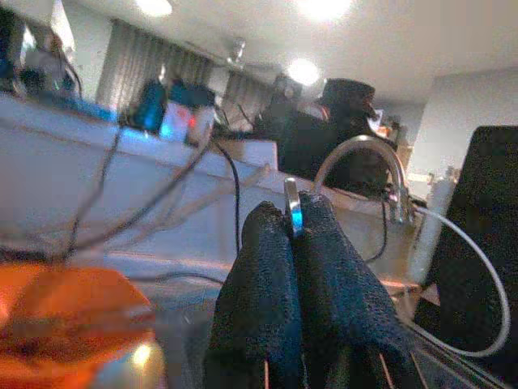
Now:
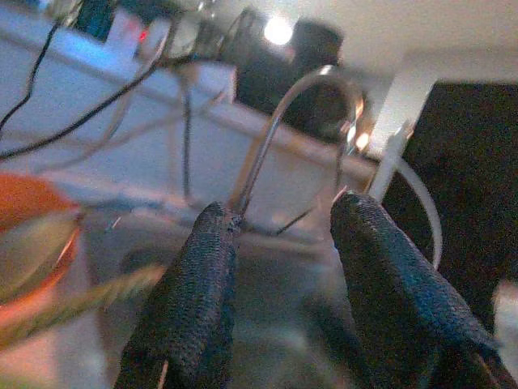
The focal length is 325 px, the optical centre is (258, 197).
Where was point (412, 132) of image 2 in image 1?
[458, 180]
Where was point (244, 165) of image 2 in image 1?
hidden
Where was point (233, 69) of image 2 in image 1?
[274, 142]
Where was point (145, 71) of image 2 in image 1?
[197, 155]
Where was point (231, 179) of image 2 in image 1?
hidden
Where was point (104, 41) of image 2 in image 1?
[158, 132]
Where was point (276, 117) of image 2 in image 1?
[318, 183]
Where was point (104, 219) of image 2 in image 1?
[167, 294]
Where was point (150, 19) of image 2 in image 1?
[197, 107]
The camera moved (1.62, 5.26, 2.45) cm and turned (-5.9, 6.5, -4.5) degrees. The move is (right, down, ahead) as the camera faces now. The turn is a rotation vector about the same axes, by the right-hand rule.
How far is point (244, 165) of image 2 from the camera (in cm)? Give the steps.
Match in image 1: hidden, so can't triangulate
Depth by eye ~ 60.2 cm
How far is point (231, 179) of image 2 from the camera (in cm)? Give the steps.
Match in image 1: hidden, so can't triangulate
Depth by eye ~ 60.1 cm
